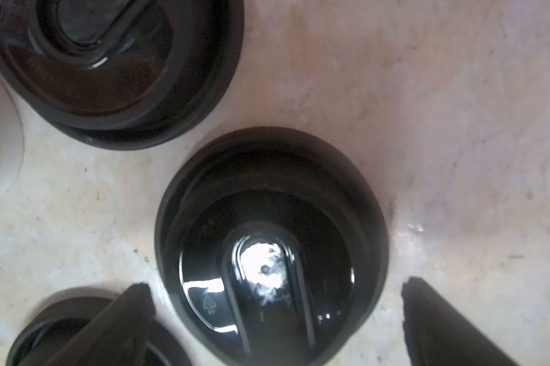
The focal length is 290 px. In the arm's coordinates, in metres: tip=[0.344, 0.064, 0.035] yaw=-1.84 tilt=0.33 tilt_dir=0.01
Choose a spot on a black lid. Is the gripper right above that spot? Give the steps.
Black lid: at (271, 253)
Spot straight below the gripper: (277, 290)
Gap right in the picture ≈ -0.003 m
Gap up in the picture ≈ 0.014 m
Picture right, in the arm's axes = (cos(yaw), sin(yaw)) = (cos(-1.84), sin(-1.84)) = (-0.266, -0.964)
Picture up, in the arm's axes = (-sin(yaw), cos(yaw)) = (0.964, -0.266)
Move = gap right × picture right + gap up × picture up = -0.003 × (-0.266, -0.964) + 0.014 × (0.964, -0.266) = (0.014, -0.001) m
New position = tip + move = (0.344, 0.064) + (0.014, -0.001) = (0.358, 0.063) m
Distance to move = √(0.014² + (-0.001)²) = 0.014 m
Lined up (within 0.02 m)? 0.014 < 0.02, so yes
